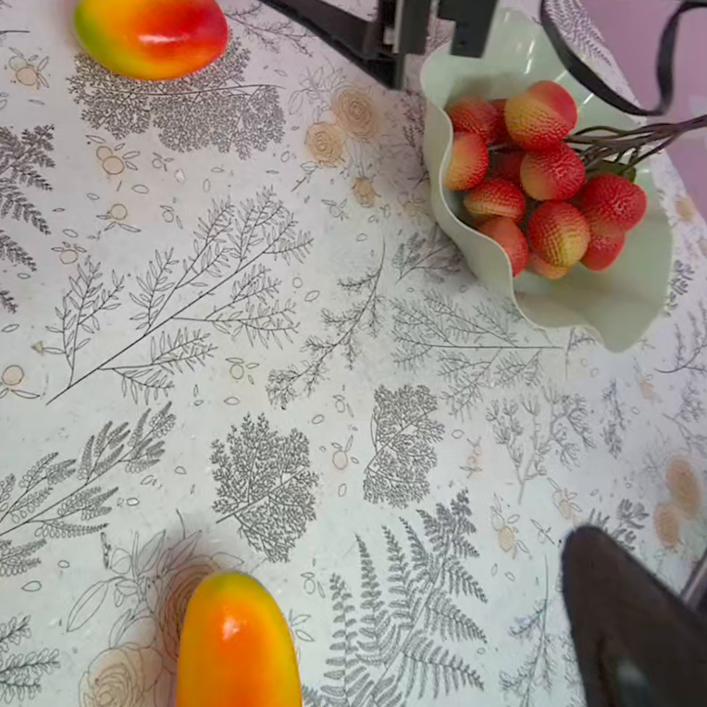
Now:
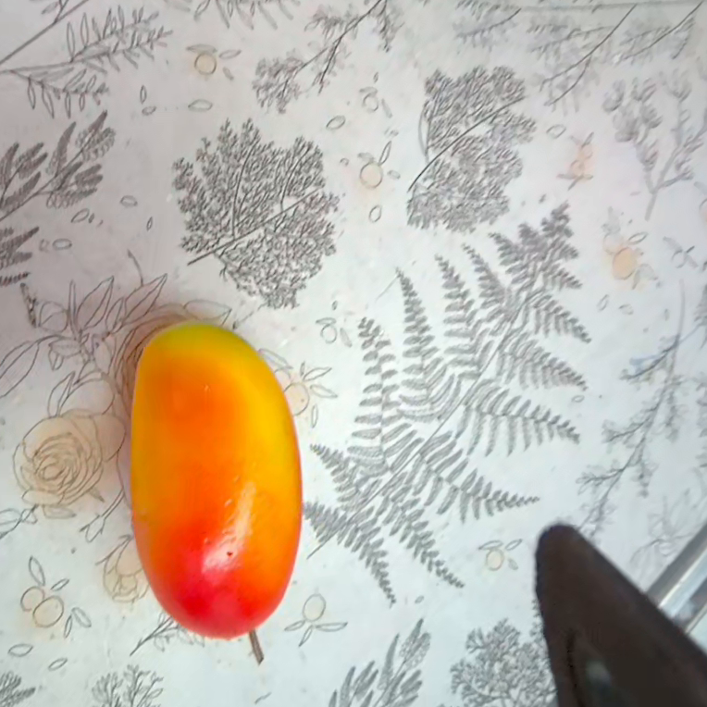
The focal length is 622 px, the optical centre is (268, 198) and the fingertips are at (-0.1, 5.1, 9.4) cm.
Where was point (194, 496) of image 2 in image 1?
out of view
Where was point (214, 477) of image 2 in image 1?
[249, 699]
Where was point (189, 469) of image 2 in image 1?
[232, 690]
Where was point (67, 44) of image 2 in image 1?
[150, 352]
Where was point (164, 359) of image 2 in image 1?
[213, 596]
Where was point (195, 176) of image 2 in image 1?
[225, 453]
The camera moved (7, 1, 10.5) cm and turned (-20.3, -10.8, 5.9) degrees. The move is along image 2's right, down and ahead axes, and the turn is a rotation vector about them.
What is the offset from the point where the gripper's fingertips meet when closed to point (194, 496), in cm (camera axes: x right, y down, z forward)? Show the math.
Same point in image 1: out of view, so can't triangulate
Estimated depth ≈ 16.3 cm
Right of the camera ≈ -1.9 cm
Down from the camera ≈ 7.3 cm
Offset = (right, down, depth) − fingertips = (-1.9, 7.3, 16.3) − (-0.1, 5.1, 9.4) = (-1.8, 2.2, 6.9) cm
Between the fingers? no
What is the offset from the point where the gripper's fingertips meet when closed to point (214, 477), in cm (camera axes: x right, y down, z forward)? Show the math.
Same point in image 1: (249, 699)
Lens distortion: small
Corrected for the turn = (249, 699) rotated by (20.3, 10.8, -5.9) degrees = (394, 406)
Parallax in x = 394 − 214 = 180 px
Pixels from centre = 394 − 268 = 126 px
Depth = (focal length × move right − pixels from centre × move ahead) / parallax = (622 × 7 − 126 × 10.5) / 180 = (4354 − 1323) / 180 = 3031 / 180 = 16.8 cm
Right of the camera ≈ -1.5 cm
Down from the camera ≈ 7.0 cm
Offset = (right, down, depth) − fingertips = (-1.5, 7.0, 16.8) − (-0.1, 5.1, 9.4) = (-1.4, 1.9, 7.4) cm
Between the fingers? no
